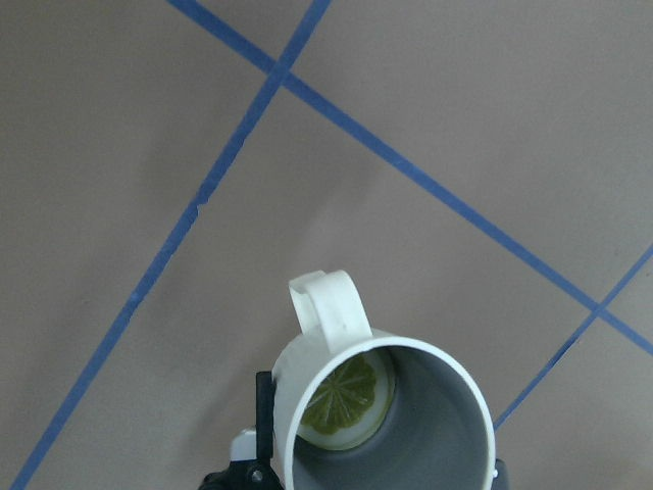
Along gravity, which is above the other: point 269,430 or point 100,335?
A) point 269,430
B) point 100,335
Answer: A) point 269,430
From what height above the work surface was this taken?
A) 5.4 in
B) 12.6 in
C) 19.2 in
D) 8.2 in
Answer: B) 12.6 in
